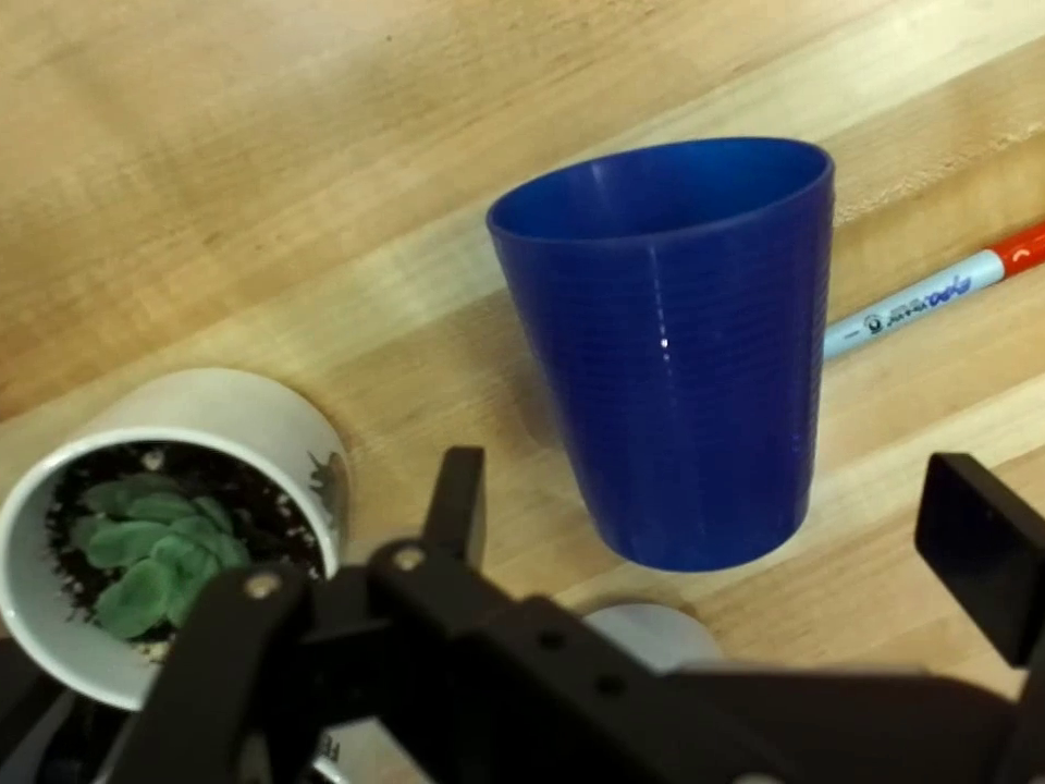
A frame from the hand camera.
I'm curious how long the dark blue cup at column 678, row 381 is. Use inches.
Around 4.4in
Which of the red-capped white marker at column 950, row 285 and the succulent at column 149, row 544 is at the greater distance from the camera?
The red-capped white marker
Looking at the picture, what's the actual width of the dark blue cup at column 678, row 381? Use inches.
Around 2.7in
